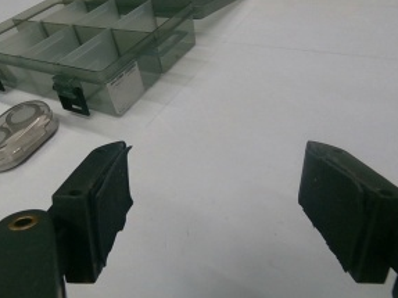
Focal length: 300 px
Q1. The surface at (x=305, y=122) and the box at (x=85, y=45): which is further from the camera?
[a] the box at (x=85, y=45) [b] the surface at (x=305, y=122)
A1. [a] the box at (x=85, y=45)

Q2. Does the camera see the surface at (x=194, y=231) from a shorter distance than the surface at (x=117, y=3)?
[a] Yes [b] No
A2. [a] Yes

Q3. How much larger is the depth of the surface at (x=159, y=42) than that of the surface at (x=99, y=280)?
[a] 3.9 inches [b] 8.0 inches
A3. [a] 3.9 inches

Q4. Find the distance between the surface at (x=326, y=141) and the camera.
[a] 12.2 inches [b] 4.6 inches [c] 7.5 inches
A4. [c] 7.5 inches

Q5. Compute the depth of the surface at (x=151, y=135) in camera coordinates.
[a] 4.0 inches [b] 8.5 inches [c] 17.9 inches [d] 1.9 inches
A5. [b] 8.5 inches

Q6. Between the box at (x=85, y=45) and the surface at (x=326, y=141), what's the distance?
[a] 2.5 inches [b] 4.4 inches [c] 1.4 inches [d] 7.7 inches
A6. [d] 7.7 inches

